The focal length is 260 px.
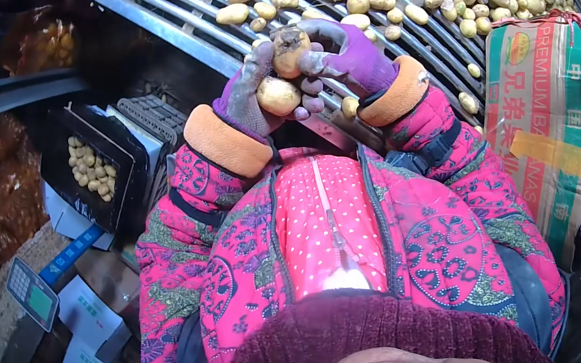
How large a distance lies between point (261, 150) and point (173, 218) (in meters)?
0.136

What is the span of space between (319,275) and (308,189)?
0.105 m

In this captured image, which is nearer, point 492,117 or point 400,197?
point 400,197

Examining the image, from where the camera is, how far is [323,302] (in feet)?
0.420

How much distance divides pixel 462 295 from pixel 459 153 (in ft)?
0.683

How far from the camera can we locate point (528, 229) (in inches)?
6.37

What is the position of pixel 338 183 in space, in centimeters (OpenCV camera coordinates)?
(4.5, 0.2, 24.5)

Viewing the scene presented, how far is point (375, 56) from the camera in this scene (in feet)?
0.796

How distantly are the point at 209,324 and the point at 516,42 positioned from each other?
0.578 m

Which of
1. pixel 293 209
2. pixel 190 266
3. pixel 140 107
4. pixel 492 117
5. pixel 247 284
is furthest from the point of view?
pixel 140 107

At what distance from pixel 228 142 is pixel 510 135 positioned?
17.18 inches

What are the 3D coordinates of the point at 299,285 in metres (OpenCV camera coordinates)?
(0.005, 0.077, 0.181)

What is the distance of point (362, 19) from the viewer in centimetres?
36.1

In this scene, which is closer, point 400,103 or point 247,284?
point 247,284

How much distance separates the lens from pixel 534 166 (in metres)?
0.262

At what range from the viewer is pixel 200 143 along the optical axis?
0.885 ft

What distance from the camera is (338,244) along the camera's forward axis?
0.188 m

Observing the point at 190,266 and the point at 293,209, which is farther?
the point at 190,266

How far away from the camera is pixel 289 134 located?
0.647 m

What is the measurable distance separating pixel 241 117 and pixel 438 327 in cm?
25.3

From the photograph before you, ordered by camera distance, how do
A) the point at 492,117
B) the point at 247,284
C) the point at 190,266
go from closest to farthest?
the point at 247,284 < the point at 190,266 < the point at 492,117

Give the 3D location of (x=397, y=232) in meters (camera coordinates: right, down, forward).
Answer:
(0.082, 0.041, 0.187)

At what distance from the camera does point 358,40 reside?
0.241 metres
